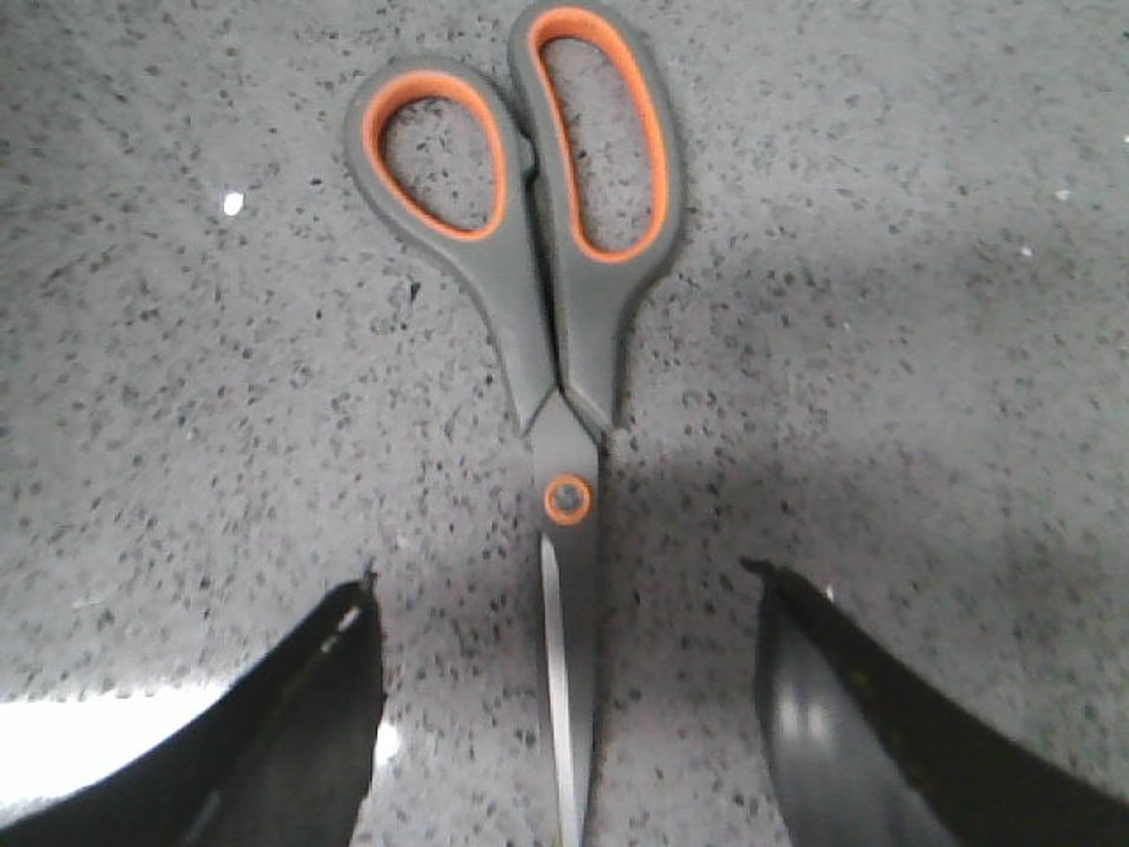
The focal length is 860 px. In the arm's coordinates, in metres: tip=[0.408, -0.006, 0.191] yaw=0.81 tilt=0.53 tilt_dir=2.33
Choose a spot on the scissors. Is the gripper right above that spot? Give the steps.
Scissors: at (558, 325)
Where the gripper would land: (564, 607)
Gap right in the picture ≈ 0.000 m
Gap up in the picture ≈ 0.065 m
Picture right, in the arm's axes = (cos(yaw), sin(yaw)) = (cos(0.81), sin(0.81)) = (0.689, 0.724)
Picture up, in the arm's axes = (-sin(yaw), cos(yaw)) = (-0.724, 0.689)
Move = gap right × picture right + gap up × picture up = 0.000 × (0.689, 0.724) + 0.065 × (-0.724, 0.689) = (-0.047, 0.045) m
Target = tip + move = (0.408, -0.006) + (-0.047, 0.045) = (0.361, 0.039) m
Distance to move = √((-0.047)² + 0.045²) = 0.065 m
Lined up (within 0.02 m)? 0.065 ≥ 0.02, so no
